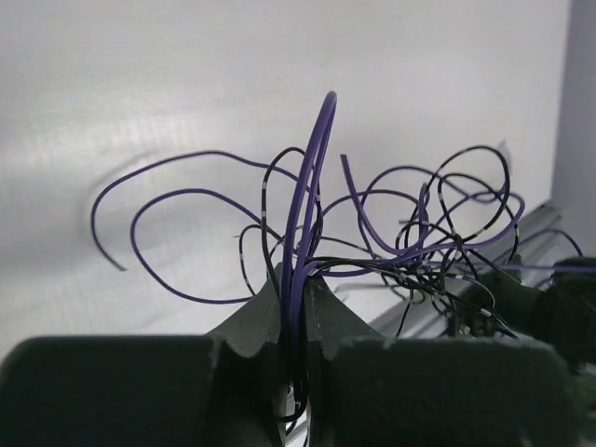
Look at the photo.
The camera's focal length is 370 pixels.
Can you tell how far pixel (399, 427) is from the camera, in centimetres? 2.9 centimetres
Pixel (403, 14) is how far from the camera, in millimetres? 285 millimetres
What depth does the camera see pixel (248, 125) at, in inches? 8.8 inches
